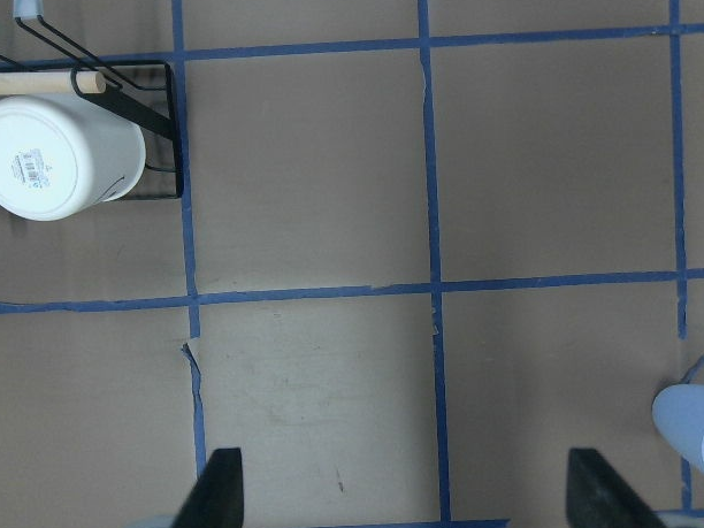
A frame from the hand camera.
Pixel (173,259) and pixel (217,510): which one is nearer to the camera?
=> pixel (217,510)
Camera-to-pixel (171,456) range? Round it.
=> roughly 21in
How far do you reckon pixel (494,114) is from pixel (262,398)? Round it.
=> roughly 14in
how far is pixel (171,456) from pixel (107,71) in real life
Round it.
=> roughly 15in
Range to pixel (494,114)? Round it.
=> roughly 20in
